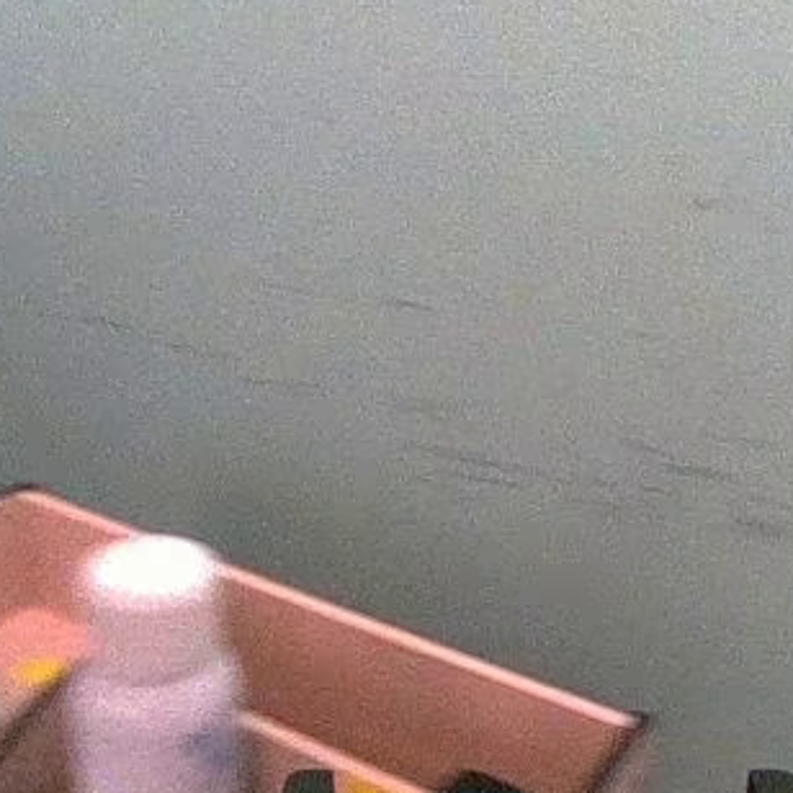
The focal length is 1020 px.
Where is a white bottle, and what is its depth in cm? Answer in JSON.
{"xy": [153, 701], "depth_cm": 26.0}
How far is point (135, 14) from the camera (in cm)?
42.6
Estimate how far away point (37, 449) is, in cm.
55.1
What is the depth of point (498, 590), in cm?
44.1
